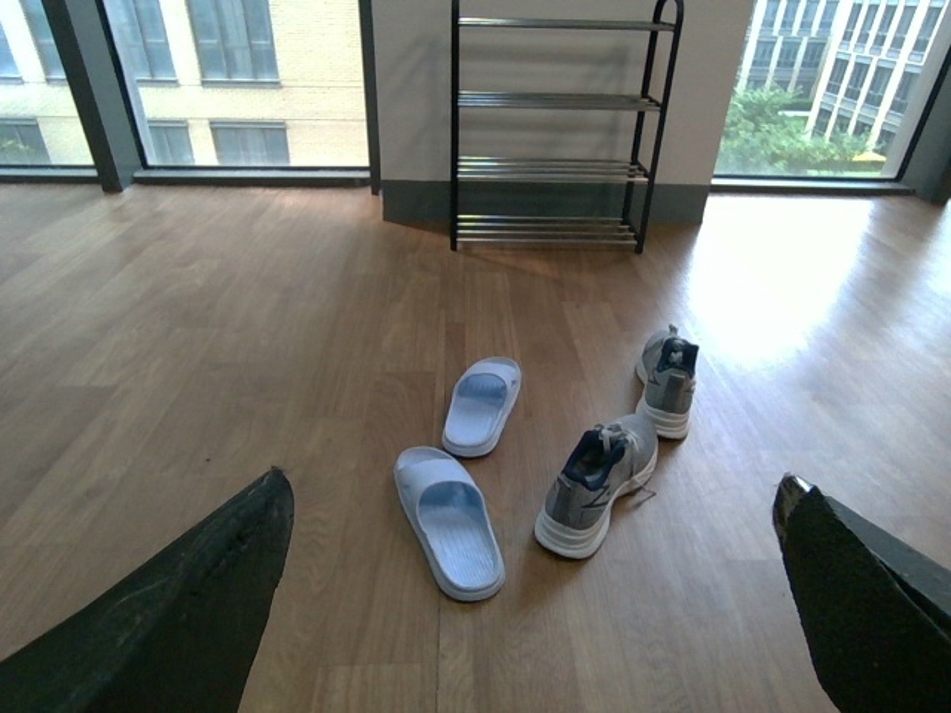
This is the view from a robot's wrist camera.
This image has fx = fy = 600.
Width-wise, the pale blue slide at [443, 504] comes in at 9.3 cm.
The distance between the camera and the pale blue slide at [443, 504] comes out to 74.9 cm.
The z-distance from the camera to the sneaker at [664, 370] is 88.4 cm.
